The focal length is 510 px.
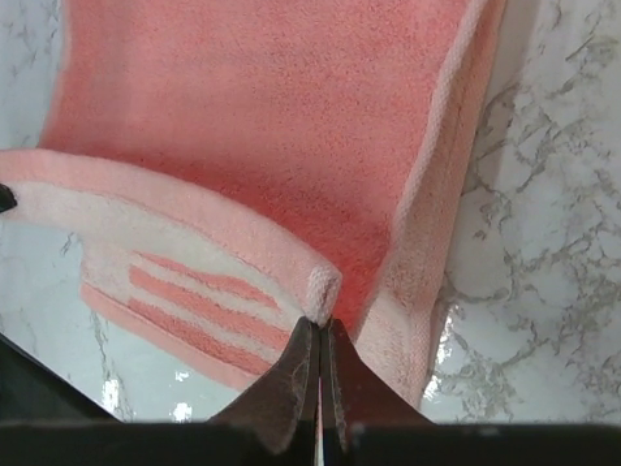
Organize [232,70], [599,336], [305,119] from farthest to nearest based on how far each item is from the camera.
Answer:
[232,70] → [305,119] → [599,336]

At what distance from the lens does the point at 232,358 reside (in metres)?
0.244

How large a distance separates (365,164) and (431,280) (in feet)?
0.161

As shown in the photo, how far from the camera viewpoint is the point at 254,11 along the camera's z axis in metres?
0.217

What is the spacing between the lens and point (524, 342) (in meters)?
0.165

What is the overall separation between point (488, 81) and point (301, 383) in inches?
4.84

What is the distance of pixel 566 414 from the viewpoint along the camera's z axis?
0.518 feet

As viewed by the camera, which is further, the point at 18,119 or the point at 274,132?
the point at 18,119

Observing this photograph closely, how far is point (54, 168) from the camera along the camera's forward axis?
0.813 ft

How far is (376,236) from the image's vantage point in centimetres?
18.5

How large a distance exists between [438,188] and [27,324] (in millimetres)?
347

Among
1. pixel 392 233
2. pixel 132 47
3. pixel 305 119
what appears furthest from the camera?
pixel 132 47

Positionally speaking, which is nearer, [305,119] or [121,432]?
[121,432]

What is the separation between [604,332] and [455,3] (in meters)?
0.114

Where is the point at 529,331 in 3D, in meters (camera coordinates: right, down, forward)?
(0.072, 0.032, 0.164)

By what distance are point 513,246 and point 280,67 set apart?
116mm

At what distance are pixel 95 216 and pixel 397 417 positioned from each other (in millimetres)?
207

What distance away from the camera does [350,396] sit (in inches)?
3.40

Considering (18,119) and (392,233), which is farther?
(18,119)

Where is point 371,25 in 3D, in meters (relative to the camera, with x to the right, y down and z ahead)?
(0.022, -0.074, 0.185)

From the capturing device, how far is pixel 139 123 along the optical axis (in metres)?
0.266

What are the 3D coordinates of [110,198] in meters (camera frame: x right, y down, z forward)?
(-0.090, -0.015, 0.233)

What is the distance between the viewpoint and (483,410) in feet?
0.574
